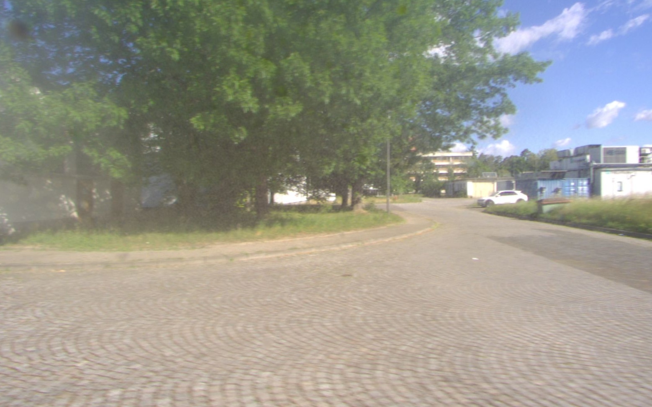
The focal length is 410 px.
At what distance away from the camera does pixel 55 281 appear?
24.6 ft

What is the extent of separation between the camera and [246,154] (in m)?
12.4

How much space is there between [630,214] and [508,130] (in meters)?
8.68

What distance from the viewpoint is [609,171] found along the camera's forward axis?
39.3m

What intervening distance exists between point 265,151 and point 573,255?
9.16 m

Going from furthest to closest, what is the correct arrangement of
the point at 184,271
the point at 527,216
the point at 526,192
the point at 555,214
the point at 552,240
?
the point at 526,192 → the point at 527,216 → the point at 555,214 → the point at 552,240 → the point at 184,271

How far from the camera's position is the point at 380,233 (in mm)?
14891

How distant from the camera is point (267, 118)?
32.4ft

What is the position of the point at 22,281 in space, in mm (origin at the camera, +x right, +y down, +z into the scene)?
(-5586, 1371, 7624)

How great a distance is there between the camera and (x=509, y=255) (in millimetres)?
10137

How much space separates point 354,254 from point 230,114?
5127mm

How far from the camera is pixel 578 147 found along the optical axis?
4494 cm

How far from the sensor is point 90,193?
16642 millimetres

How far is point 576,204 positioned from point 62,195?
24.2m

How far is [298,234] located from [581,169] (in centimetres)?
3941

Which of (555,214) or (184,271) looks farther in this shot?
(555,214)

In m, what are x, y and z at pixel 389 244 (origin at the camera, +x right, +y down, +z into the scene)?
(1.98, 1.23, 12.80)

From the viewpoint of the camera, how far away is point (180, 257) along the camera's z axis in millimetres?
9618

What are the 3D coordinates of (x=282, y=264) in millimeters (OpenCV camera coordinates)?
(-972, 1310, 9202)

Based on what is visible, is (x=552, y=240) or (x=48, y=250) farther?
(x=552, y=240)

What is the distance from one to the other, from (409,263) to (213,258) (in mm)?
4565

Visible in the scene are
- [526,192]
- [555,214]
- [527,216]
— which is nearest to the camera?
[555,214]

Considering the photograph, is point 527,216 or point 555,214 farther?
point 527,216
